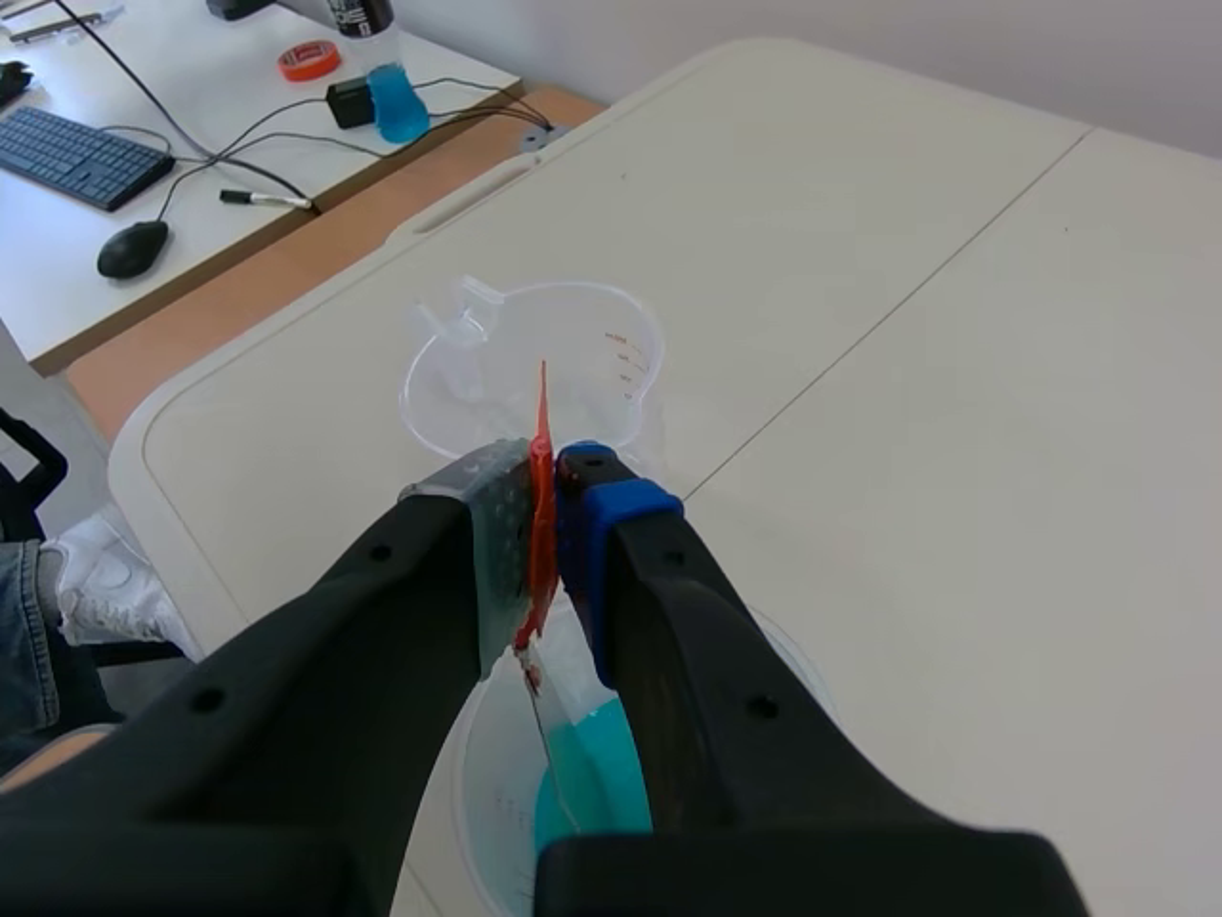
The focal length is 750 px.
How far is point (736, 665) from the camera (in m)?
0.071
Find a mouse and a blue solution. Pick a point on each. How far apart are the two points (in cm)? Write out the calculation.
Mouse: pixel (128, 253), depth ≈ 86.2 cm
Blue solution: pixel (401, 115), depth ≈ 96.6 cm
Difference across the image ≈ 35.6 cm
Depth difference = 96.6 − 86.2 = 10.4 cm
Distance = √(difference across the image² + depth difference²) = √(35.6² + 10.4²) = 37.1 cm
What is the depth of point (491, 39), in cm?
107.1
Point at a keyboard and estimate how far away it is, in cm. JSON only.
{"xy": [100, 167], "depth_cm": 101.9}
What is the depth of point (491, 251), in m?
0.449
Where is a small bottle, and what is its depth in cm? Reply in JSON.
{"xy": [367, 48], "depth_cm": 89.8}
